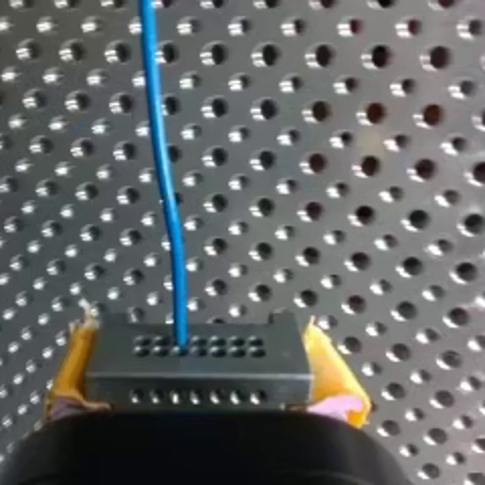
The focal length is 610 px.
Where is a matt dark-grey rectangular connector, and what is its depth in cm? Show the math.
Location: (239, 368)
Edges: (89, 361), (308, 361)
Size in pixels = 308 - 89 = 219 px
Actual size ≈ 4.0 cm
Depth = focal length × actual size / size in pixels = 610 × 4.0 / 219 = 11.1 cm
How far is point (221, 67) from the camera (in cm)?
23.7
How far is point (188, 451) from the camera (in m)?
0.080
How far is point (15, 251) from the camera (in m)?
0.299
